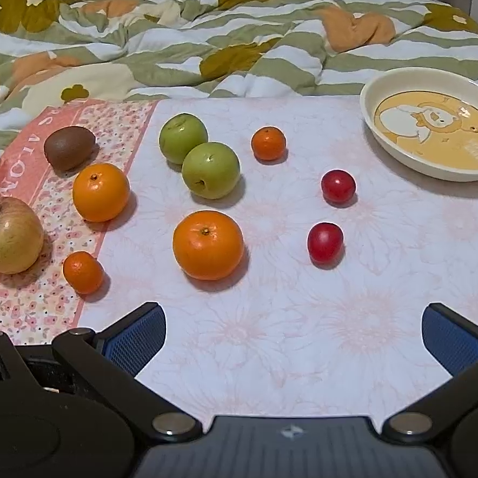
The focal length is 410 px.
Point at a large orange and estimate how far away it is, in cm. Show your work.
Location: (208, 240)
Edge pixels: (172, 245), (243, 245)
Apparent size = 243 - 172 = 71 px
Physical size: about 5.7 cm
Distance from the camera = focal length * physical size / apparent size = 410 * 5.7 / 71 = 32.9 cm
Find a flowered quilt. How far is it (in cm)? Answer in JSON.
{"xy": [199, 35], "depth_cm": 99.2}
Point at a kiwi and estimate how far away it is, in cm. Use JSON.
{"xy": [70, 145], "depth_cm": 40.0}
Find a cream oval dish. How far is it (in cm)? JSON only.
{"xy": [448, 128], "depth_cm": 45.0}
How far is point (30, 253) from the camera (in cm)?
31.1
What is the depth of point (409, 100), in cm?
48.1
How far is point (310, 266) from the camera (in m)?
0.338
